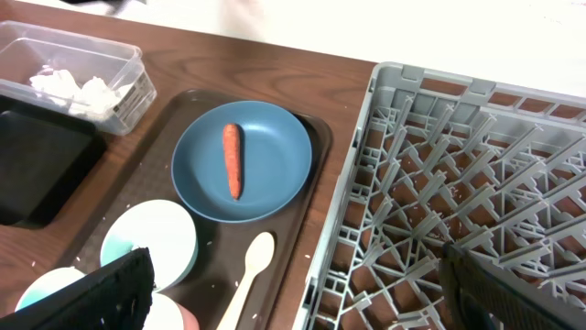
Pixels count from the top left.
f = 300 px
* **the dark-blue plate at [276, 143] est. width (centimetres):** 20.2
